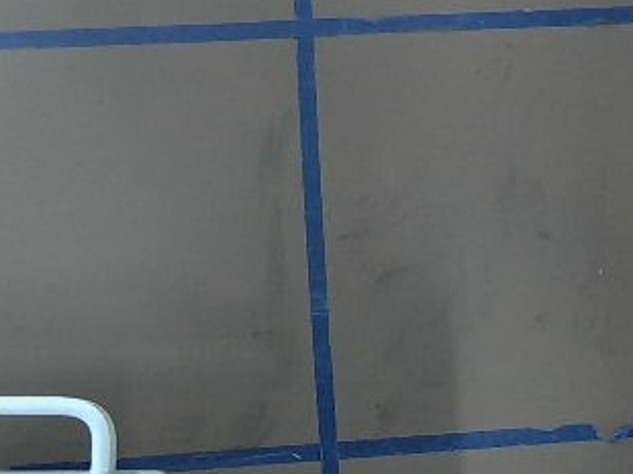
does the spot at (x=544, y=133) exceed 130 centimetres in distance from the camera
Write 1 for yes and 0 for no. -> 0
If I drew a straight line from the spot at (x=595, y=472) to the spot at (x=544, y=133), how long would it be (cm)? Leave out the unit. -> 19.7
How far apart are the spot at (x=413, y=92) and the spot at (x=50, y=462) in real space, point to point (cm)? Leave out the unit. -> 28.8
Can you tell if the spot at (x=595, y=472) is more than 84 centimetres away from the camera? Write 1 for yes and 0 for no. -> 0
